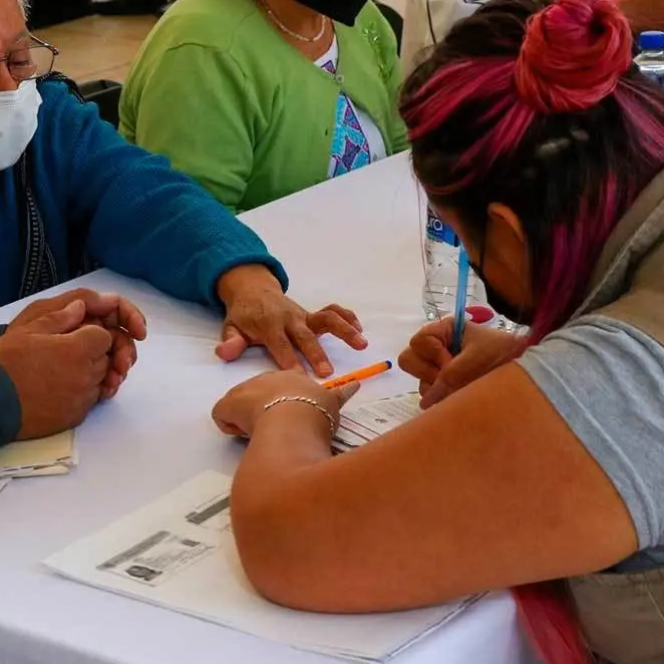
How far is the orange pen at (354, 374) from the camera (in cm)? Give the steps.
Opposite edges: (324, 387), (392, 363)
Physical size parallel to the image plane ≈ 8.0 cm
Size in the image = sqrt((392 - 324)^2 + (387 - 363)^2) = 72 px
Focal length ≈ 1430 px
Depth = focal length * physical size / size in the image = 1430 * 8.0 / 72 = 158.9 cm
